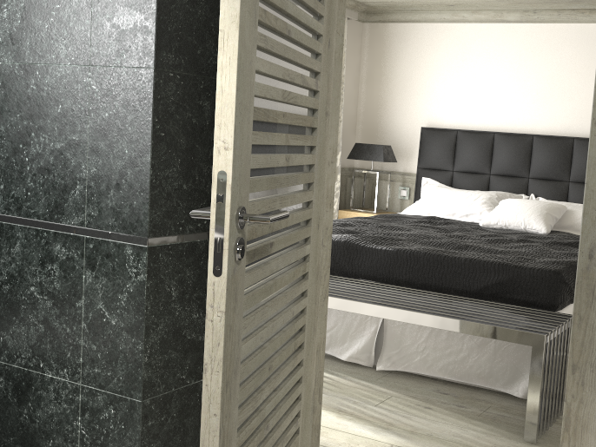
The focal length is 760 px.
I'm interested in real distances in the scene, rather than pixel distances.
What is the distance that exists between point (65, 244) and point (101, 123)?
0.45 meters

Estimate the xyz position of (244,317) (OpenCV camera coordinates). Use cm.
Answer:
(-15, 27, 221)

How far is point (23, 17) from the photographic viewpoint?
2.88m

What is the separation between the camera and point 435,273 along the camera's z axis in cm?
462

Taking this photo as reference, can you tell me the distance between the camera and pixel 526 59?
7.09m

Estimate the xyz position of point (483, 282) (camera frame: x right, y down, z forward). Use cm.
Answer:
(110, 35, 443)

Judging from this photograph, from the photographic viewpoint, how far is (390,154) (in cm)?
767

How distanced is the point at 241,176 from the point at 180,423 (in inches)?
47.2

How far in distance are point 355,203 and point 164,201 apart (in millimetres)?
5739

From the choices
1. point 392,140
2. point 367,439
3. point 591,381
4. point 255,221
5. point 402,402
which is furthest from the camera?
point 392,140

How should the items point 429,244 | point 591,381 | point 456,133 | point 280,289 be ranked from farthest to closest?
point 456,133 → point 429,244 → point 280,289 → point 591,381

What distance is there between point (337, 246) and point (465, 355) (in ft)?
3.67

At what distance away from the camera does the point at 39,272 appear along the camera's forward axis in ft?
9.56

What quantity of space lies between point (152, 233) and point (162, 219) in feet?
0.21

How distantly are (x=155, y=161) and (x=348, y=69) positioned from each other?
5.65 m

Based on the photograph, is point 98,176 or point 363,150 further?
point 363,150

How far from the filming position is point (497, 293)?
4388 millimetres

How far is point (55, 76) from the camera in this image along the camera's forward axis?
280cm

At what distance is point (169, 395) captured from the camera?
109 inches

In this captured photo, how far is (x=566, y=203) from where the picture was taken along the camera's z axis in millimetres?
6483

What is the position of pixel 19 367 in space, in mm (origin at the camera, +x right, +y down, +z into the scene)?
(-1004, 529, 3010)

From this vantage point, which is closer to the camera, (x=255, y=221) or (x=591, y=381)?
(x=255, y=221)
